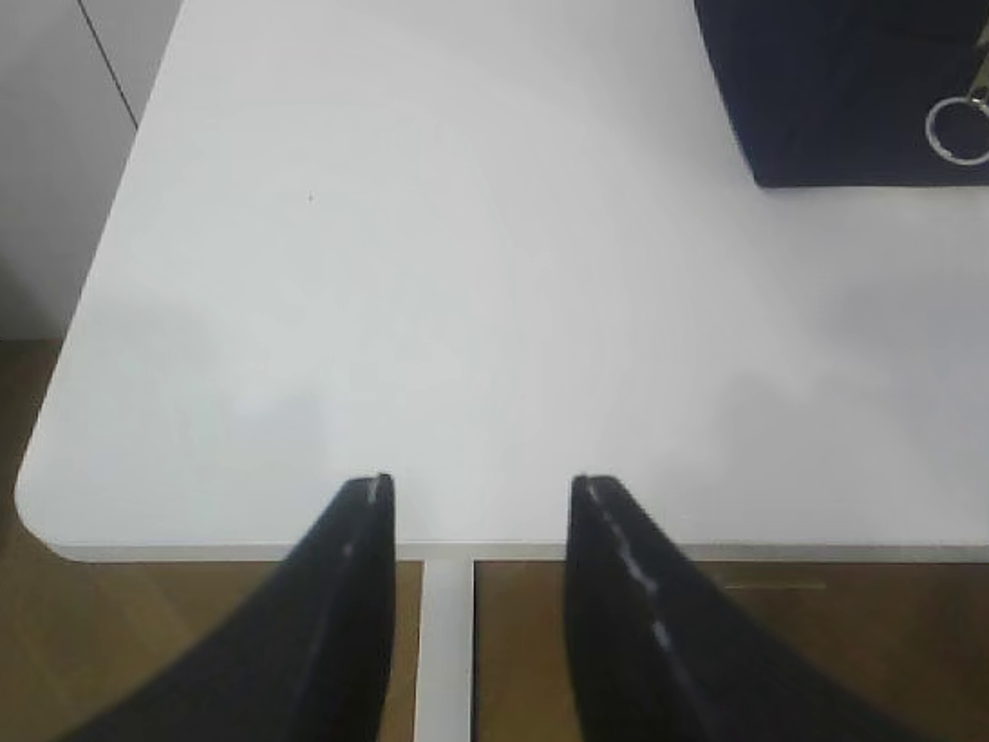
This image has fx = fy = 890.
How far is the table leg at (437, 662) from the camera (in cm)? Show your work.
True size: about 5.8 cm
Edge pixels: (418, 662), (471, 664)
Apparent size = sqrt((471 - 418)^2 + (664 - 662)^2) = 53 px
Distance = focal length * true size / apparent size = 890 * 5.8 / 53 = 97.4 cm
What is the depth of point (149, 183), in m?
0.43
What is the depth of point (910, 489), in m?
0.33
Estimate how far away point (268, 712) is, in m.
0.07
